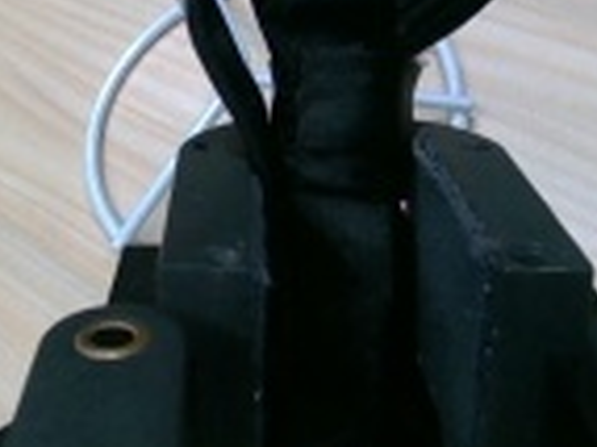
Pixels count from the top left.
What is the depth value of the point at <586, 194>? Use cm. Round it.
~28 centimeters.
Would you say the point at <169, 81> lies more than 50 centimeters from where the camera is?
No.
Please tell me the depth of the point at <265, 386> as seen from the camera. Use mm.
~78 millimeters.
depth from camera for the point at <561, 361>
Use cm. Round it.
~8 centimeters.
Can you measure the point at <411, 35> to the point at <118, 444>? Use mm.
~51 millimeters.
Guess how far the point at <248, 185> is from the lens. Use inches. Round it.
~4 inches.
